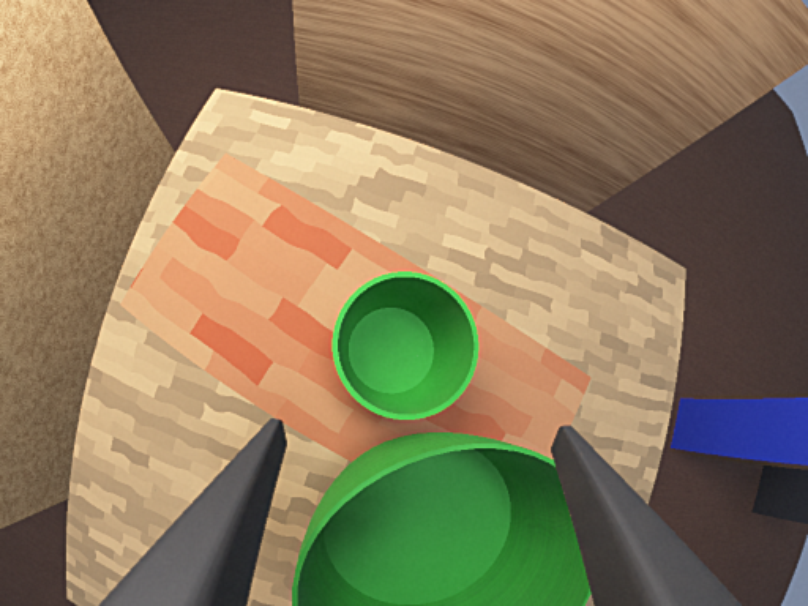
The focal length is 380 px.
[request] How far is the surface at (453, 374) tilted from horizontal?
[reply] 86°
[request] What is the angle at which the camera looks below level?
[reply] 76°
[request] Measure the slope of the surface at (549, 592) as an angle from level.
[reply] 86°
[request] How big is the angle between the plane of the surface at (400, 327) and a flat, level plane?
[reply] 0°
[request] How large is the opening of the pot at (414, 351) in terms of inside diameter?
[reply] 11.1 cm
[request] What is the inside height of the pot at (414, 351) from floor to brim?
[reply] 8.9 cm
